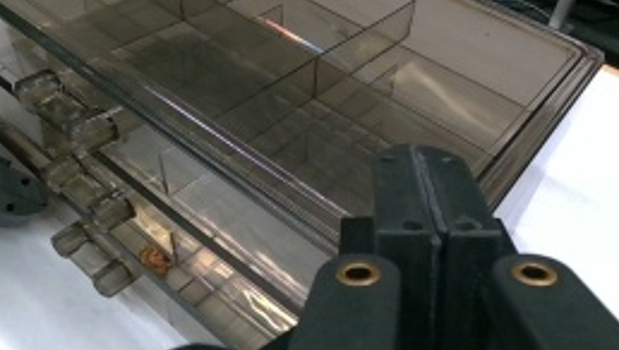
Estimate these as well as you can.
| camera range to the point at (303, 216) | 9.5 centimeters |
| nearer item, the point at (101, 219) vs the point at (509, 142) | The point at (509, 142) |
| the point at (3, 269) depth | 22.2 centimeters |
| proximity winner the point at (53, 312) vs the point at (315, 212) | The point at (315, 212) |
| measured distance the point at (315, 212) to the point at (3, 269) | 17.8 centimeters |
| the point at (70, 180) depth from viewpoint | 18.6 centimeters |
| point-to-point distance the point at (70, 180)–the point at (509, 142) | 14.4 centimeters |
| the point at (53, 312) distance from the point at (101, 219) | 6.0 centimeters |
